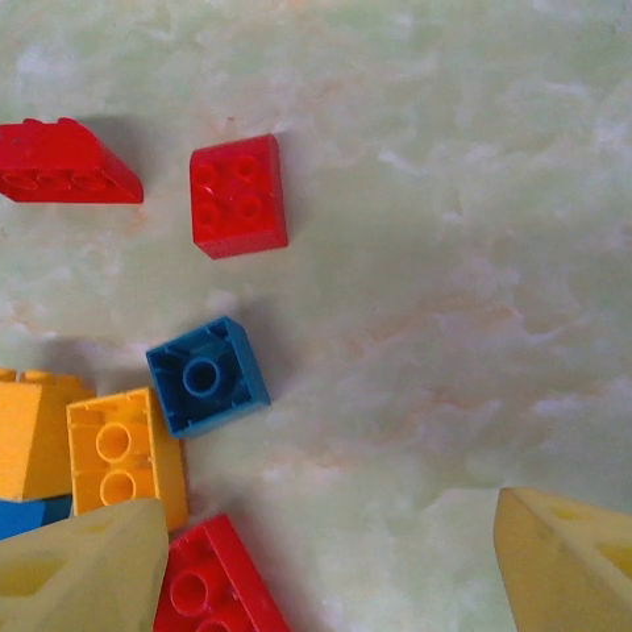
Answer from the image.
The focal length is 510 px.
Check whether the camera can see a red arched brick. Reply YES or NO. YES.
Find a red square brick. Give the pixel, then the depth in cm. (238,196), 18.7 centimetres
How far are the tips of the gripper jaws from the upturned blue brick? 9.7 centimetres, roughly.
